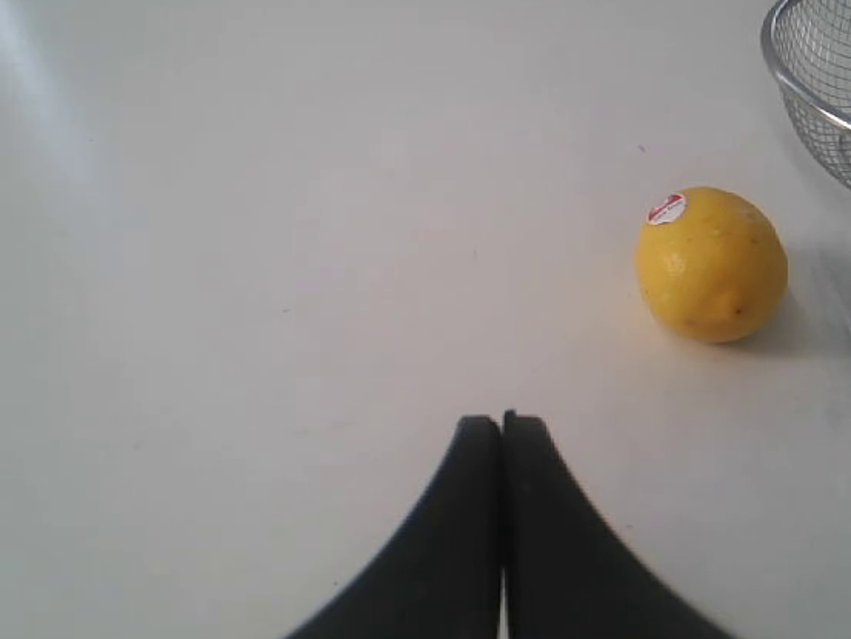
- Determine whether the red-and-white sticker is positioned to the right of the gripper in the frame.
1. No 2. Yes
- 2
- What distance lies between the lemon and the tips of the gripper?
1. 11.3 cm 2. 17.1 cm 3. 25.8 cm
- 2
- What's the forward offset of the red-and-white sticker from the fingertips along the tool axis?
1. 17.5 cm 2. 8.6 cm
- 1
